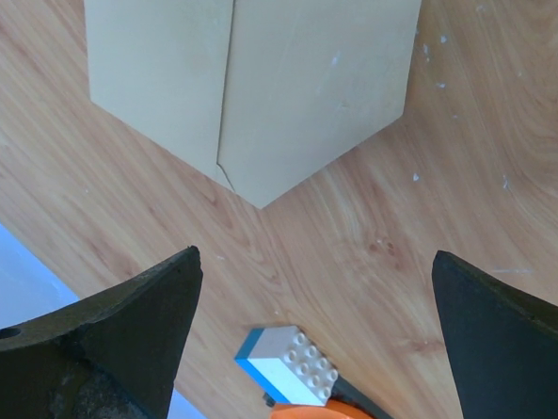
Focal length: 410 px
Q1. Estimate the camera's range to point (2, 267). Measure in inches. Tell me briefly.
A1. Point (2, 267) has a depth from the camera of 19.4 inches.

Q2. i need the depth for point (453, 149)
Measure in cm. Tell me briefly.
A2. Point (453, 149) is at a depth of 17.3 centimetres.

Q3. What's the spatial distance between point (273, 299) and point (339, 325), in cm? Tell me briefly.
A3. The 3D distance between point (273, 299) and point (339, 325) comes to 5.5 centimetres.

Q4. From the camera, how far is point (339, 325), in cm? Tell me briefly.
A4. Point (339, 325) lies at roughly 30.2 centimetres from the camera.

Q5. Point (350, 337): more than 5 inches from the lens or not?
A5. yep

